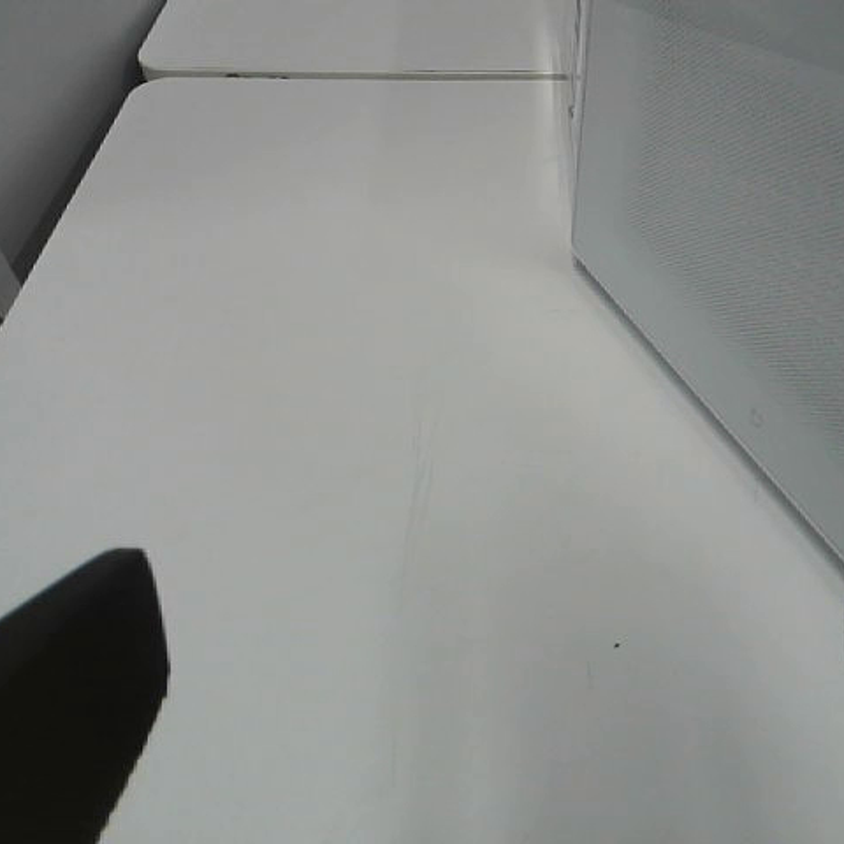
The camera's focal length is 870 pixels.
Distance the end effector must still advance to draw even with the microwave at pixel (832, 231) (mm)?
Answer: 224 mm in the pointing direction.
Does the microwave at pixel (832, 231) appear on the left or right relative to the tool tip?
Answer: Right, judging by the image.
